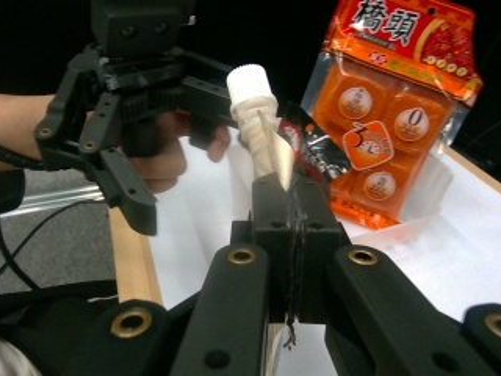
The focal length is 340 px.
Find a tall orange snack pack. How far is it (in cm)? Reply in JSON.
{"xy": [395, 83], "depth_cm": 37.9}
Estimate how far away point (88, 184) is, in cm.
142.4
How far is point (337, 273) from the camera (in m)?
0.071
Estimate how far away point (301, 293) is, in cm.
7.9
